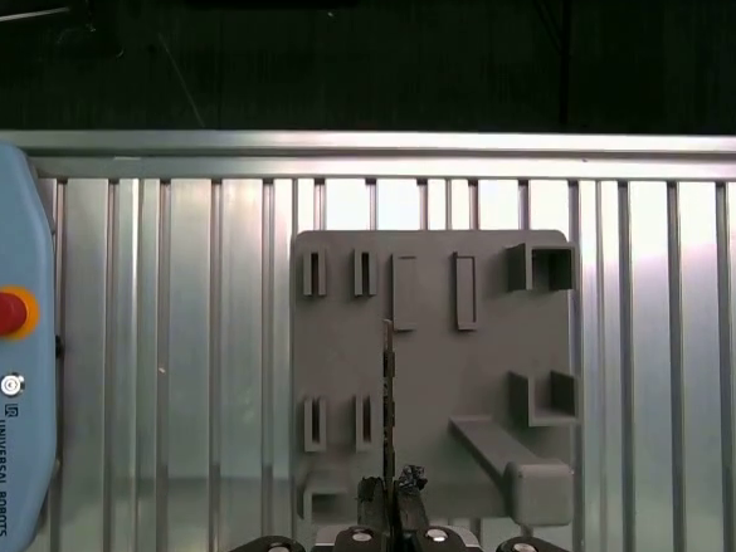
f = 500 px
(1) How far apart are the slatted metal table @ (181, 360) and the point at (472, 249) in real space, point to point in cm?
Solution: 23.3 cm
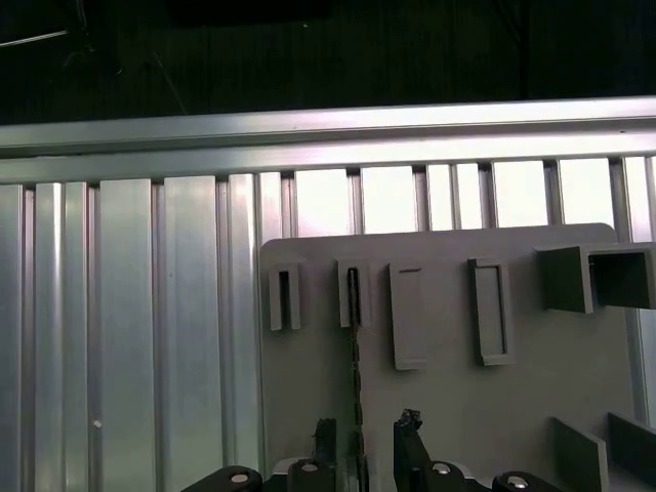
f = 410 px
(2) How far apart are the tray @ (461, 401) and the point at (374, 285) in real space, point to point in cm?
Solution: 8.2 cm
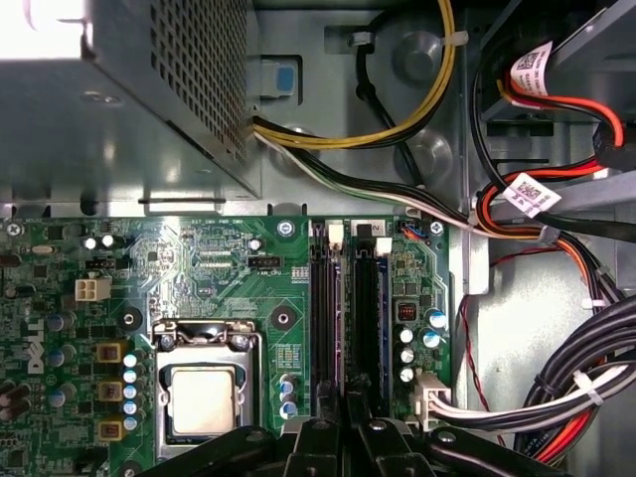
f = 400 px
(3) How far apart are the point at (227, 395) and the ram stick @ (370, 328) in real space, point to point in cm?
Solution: 7.4 cm
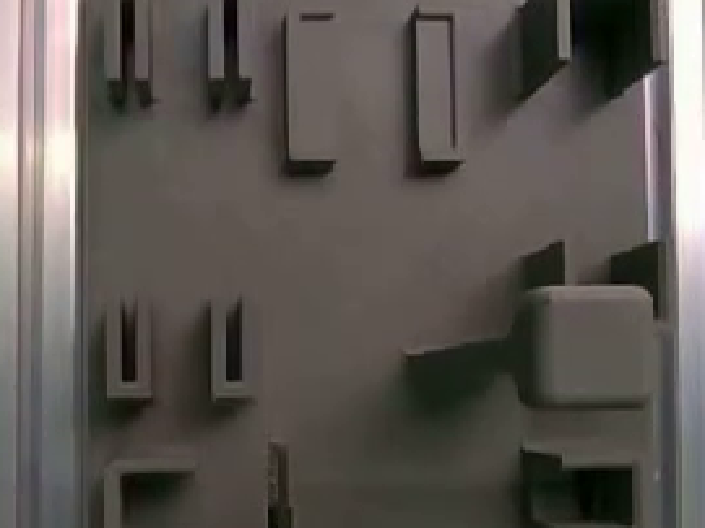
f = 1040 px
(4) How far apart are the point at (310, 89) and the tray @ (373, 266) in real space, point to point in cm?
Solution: 6.7 cm
